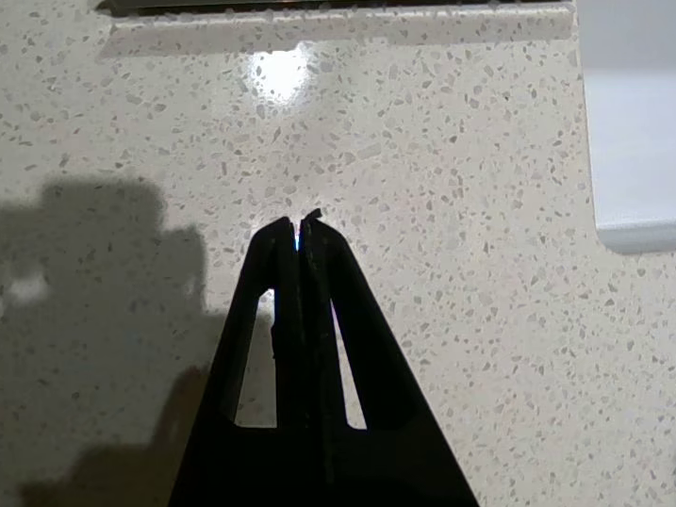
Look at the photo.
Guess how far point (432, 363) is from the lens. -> Approx. 293 mm.
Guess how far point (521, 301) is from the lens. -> Approx. 303 mm.
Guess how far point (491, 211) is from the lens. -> Approx. 301 mm.
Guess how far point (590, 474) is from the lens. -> Approx. 310 mm.
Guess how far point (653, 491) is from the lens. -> Approx. 316 mm.
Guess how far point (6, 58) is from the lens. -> Approx. 254 mm.
